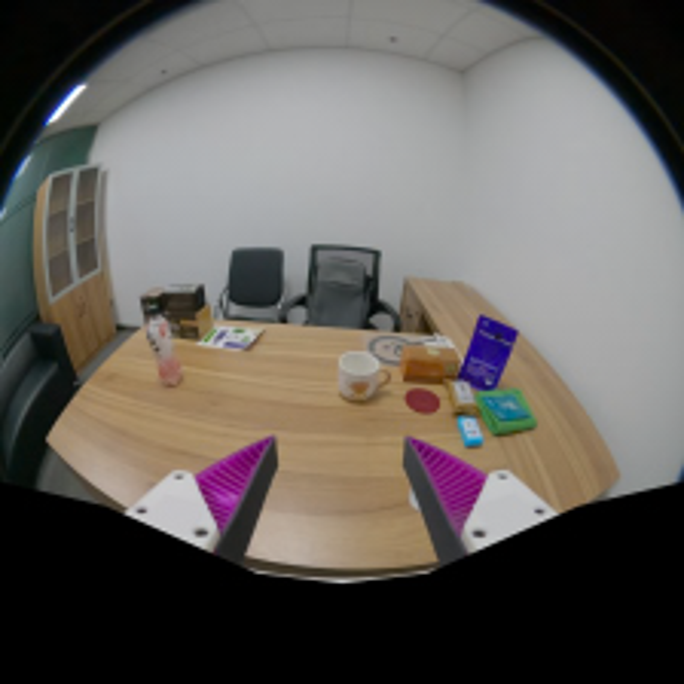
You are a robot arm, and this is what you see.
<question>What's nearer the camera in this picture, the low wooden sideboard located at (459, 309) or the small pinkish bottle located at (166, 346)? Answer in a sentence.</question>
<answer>The small pinkish bottle is nearer.</answer>
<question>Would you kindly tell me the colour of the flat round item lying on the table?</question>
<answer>The flat round item is dark red.</answer>
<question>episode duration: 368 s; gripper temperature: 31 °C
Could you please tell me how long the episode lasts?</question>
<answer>The episode lasts 368 s.</answer>
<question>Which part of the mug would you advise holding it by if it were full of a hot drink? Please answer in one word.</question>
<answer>Handle</answer>
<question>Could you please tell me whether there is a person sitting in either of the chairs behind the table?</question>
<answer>No, both of those chairs are empty.</answer>
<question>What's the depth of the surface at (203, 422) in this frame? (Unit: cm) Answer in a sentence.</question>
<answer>That's 50.0 cm.</answer>
